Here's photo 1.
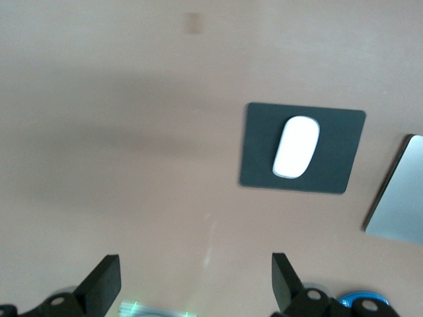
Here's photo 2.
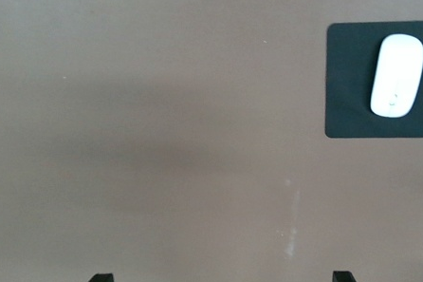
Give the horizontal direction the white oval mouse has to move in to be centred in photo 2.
Left
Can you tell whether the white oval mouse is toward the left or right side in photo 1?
Right
